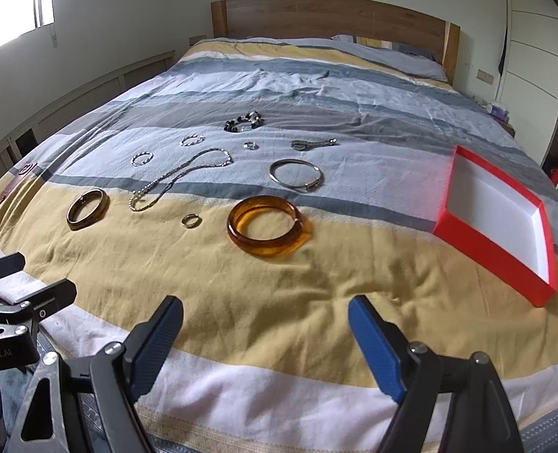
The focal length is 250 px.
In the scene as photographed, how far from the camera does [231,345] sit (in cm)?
16.3

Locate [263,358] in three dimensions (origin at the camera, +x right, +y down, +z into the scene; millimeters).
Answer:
(-10, 94, 157)

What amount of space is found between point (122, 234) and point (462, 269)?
0.380m

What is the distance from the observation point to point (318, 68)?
3.015 feet

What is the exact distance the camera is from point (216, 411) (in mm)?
125

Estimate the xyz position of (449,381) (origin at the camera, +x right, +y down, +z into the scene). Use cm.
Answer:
(6.0, 5.3, 5.7)

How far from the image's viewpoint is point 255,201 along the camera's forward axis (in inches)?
10.45

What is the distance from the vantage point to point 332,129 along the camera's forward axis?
1.386ft

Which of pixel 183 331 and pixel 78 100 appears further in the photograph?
pixel 78 100

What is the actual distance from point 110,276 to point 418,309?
11.42 inches

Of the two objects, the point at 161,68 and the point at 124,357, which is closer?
the point at 124,357

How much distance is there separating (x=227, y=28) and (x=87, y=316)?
6.747 ft

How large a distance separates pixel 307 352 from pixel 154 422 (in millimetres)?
123

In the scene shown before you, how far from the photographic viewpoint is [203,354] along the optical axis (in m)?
0.155

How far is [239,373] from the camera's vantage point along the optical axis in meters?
0.147

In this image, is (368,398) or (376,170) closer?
(368,398)

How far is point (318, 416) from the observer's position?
12.9 centimetres

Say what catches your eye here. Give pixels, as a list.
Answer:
- small ring [191, 220]
- amber bangle [268, 226]
- thin silver bangle [296, 175]
- silver chain necklace [175, 175]
- dark bead bracelet [245, 121]
- dark brown bangle [88, 208]
